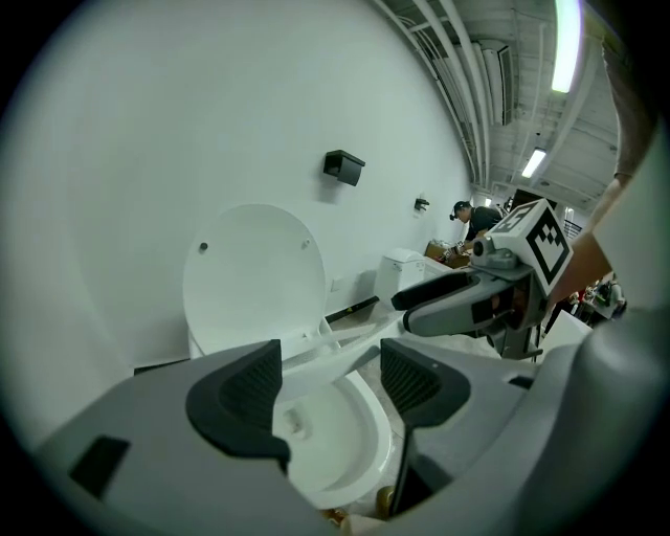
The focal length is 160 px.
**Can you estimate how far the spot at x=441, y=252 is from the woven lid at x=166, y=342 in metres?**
Woven lid not found

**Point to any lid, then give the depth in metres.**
x=254, y=273, 0.367 metres

